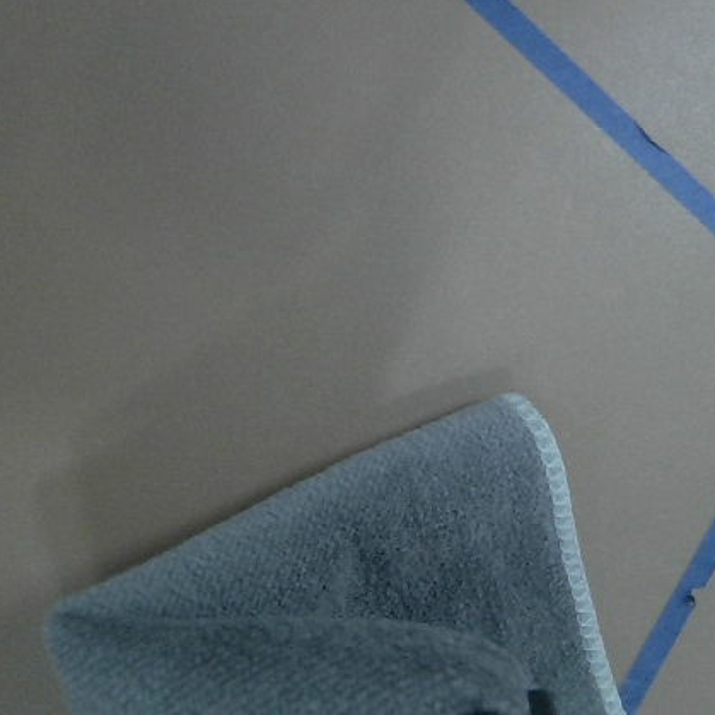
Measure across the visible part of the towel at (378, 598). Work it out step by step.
True size ≈ 13.5 cm
Endpoints: (61, 675), (577, 551)
Apparent size = sqrt((577 - 61)^2 + (675 - 551)^2) = 531 px
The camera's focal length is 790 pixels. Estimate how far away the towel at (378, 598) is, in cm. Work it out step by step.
Distance from the camera = focal length * true size / apparent size = 790 * 13.5 / 531 = 20.1 cm
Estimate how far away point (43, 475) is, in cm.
19.1
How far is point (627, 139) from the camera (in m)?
0.249
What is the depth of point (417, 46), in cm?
22.5
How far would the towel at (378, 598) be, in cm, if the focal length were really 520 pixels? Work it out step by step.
Distance from the camera = focal length * true size / apparent size = 520 * 13.5 / 531 = 13.2 cm
